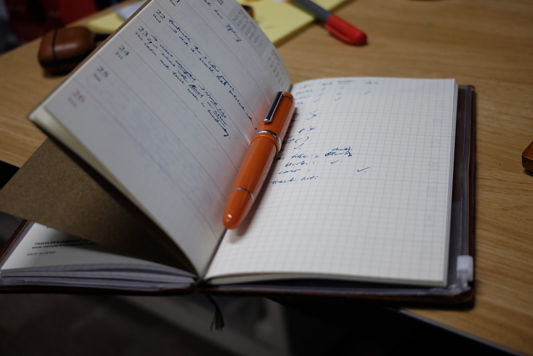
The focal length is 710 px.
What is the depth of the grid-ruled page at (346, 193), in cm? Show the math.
Edge pixels: (207, 269), (447, 268)
True span ≈ 13.7 cm
Span in pixels = √((447 - 207)² + (269 - 268)²) = 240 px
Depth = focal length · true span / span in pixels = 710 · 13.7 / 240 = 40.5 cm
